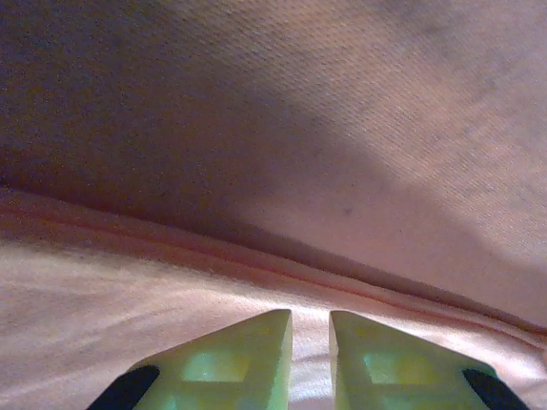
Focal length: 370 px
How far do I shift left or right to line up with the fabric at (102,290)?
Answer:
2.1 inches left
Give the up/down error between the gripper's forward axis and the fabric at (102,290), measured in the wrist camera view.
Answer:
0.3 inches up
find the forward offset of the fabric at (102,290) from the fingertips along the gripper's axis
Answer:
About 0.2 inches
